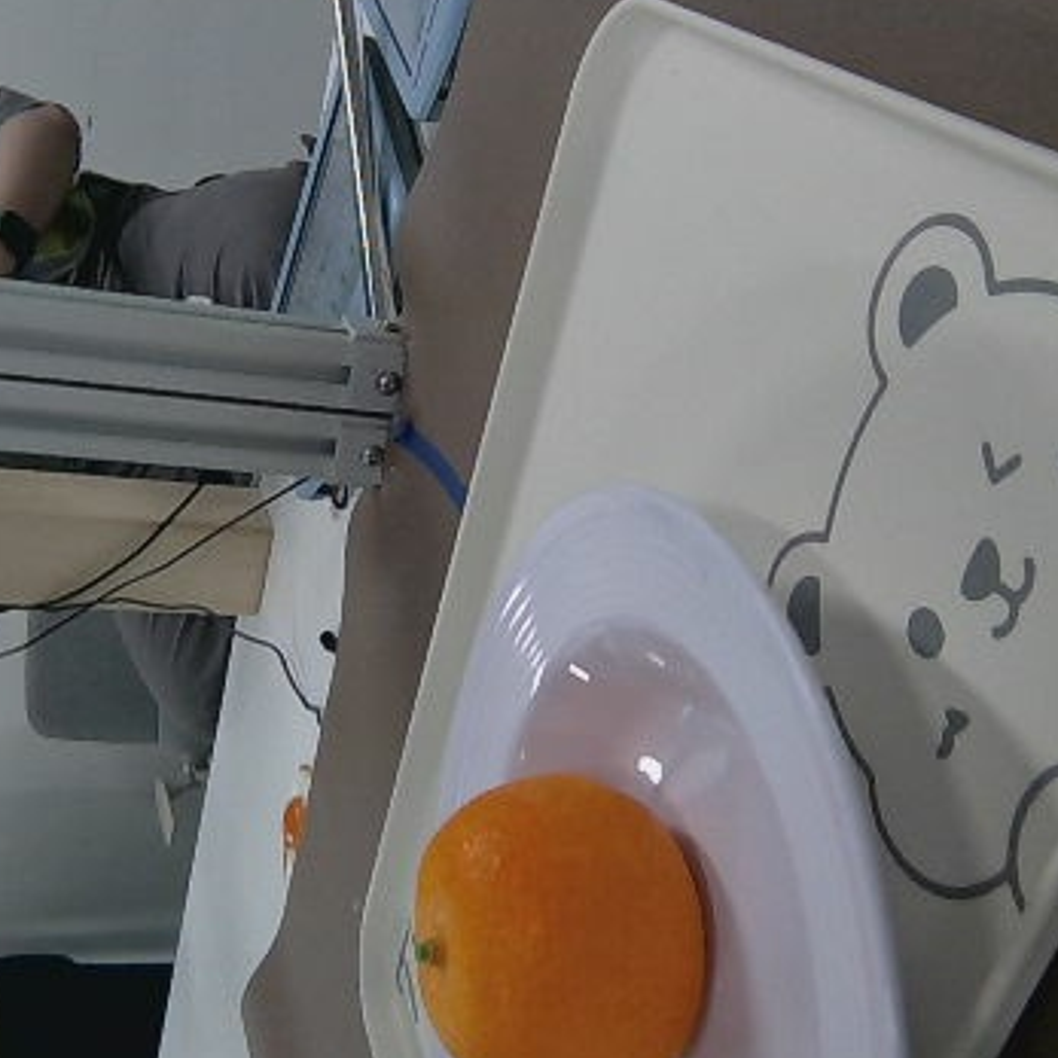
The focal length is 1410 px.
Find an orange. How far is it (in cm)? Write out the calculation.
Location: (556, 910)
Edges: (416, 937), (705, 937)
Size in the image = 705 - 416 = 289 px
True size ≈ 6.5 cm
Distance = focal length × true size / size in the image = 1410 × 6.5 / 289 = 31.7 cm
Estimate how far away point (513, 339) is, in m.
0.443
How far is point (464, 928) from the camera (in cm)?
31.0
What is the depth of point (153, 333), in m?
0.539
